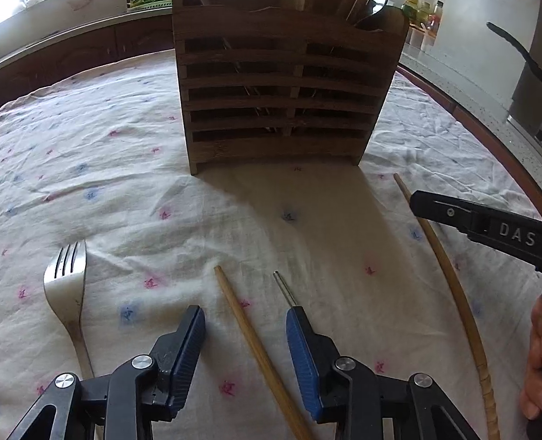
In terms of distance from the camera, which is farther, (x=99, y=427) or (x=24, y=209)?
(x=24, y=209)

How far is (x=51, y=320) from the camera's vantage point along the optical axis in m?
0.099

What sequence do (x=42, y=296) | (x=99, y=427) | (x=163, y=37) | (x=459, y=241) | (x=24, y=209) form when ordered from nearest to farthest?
1. (x=99, y=427)
2. (x=42, y=296)
3. (x=24, y=209)
4. (x=459, y=241)
5. (x=163, y=37)

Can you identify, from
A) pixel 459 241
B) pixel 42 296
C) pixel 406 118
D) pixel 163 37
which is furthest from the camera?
pixel 163 37

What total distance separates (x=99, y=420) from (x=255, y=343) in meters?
0.077

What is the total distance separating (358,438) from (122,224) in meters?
0.160

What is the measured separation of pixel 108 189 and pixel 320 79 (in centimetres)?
16.0

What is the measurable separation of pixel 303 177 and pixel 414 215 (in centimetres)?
9.3

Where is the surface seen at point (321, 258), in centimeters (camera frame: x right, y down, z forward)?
(2.9, 2.1, 15.1)

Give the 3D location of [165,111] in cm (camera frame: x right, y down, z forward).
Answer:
(-10.2, -11.1, 23.9)

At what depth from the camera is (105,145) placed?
0.196 m

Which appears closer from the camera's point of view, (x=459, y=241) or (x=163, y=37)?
(x=459, y=241)

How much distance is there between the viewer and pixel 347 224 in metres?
0.172

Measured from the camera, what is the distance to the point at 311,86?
6.11 inches

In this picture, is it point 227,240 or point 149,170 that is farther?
point 149,170

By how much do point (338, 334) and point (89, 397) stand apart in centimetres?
11.2

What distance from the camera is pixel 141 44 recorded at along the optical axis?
2.785 feet

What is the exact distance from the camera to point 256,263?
5.64 inches

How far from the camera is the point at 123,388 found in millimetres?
54

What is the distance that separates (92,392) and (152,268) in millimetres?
83

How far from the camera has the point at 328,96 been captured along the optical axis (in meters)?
0.166

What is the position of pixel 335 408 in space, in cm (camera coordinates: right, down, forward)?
(1.9, 5.0, 5.8)

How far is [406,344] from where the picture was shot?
0.123 metres
